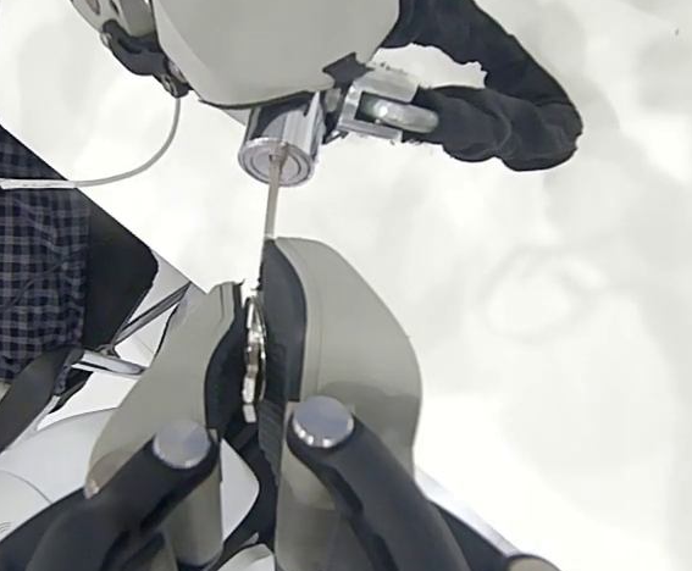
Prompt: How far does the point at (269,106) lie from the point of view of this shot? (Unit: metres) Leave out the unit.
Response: 0.131

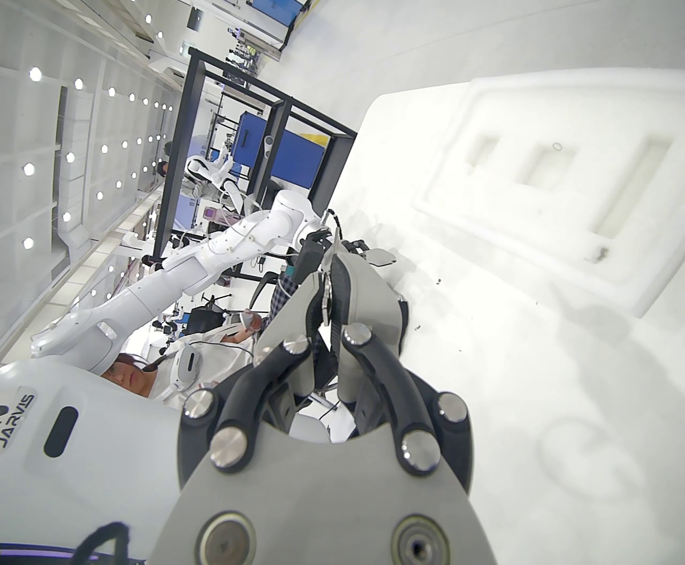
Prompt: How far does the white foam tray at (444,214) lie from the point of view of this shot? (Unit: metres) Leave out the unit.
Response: 0.368

